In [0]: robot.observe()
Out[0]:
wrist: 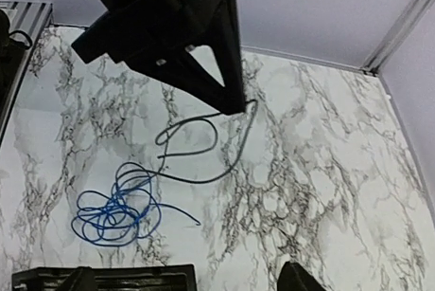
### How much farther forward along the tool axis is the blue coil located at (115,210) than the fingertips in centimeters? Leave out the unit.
22.3

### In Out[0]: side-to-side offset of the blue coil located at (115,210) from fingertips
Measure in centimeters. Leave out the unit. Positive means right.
-8.3

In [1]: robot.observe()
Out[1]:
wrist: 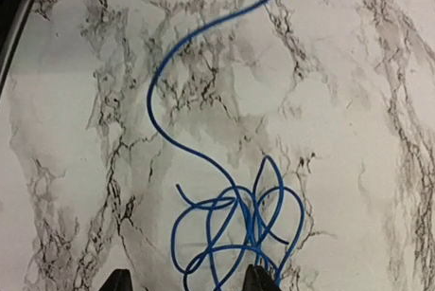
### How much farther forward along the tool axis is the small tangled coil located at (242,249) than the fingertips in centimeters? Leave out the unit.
6.3

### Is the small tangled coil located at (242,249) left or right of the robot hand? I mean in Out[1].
right

